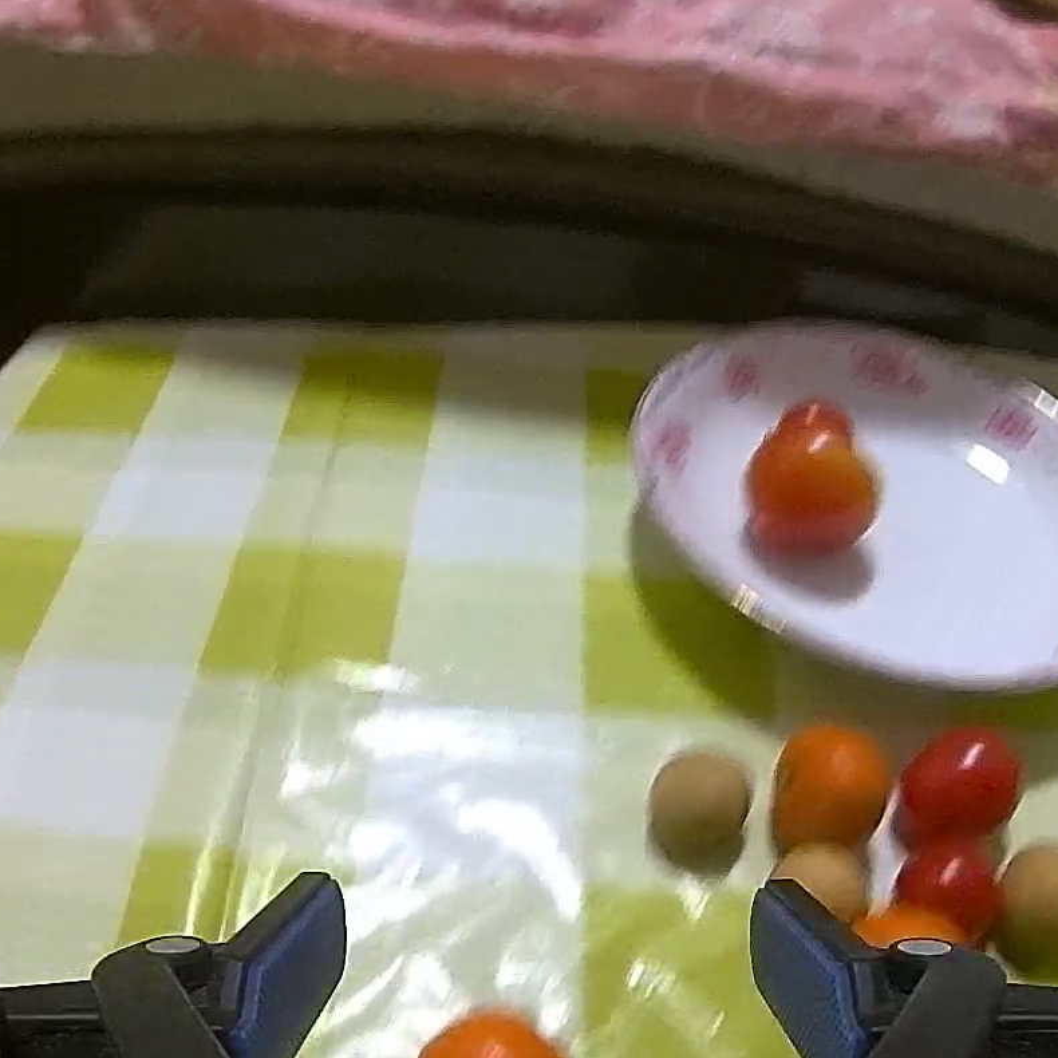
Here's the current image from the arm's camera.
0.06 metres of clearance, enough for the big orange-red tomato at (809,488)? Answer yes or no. Yes
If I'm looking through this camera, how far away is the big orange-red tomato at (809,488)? 11.9 inches
